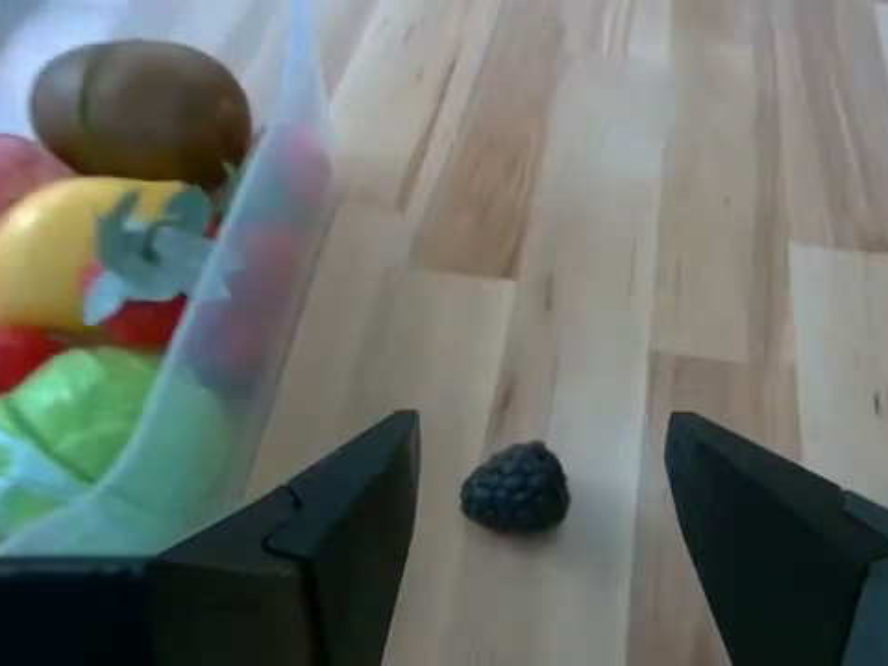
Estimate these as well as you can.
To push the small black bumpy berry located at (517, 498) away from the yellow lemon located at (43, 239), should I put my hand on the right or left side of the small black bumpy berry located at (517, 498), as seen from the camera?
Options: left | right
Answer: left
Would the yellow lemon located at (43, 239) survive a crop that discards everything to the left of the gripper?
Options: yes | no
Answer: no
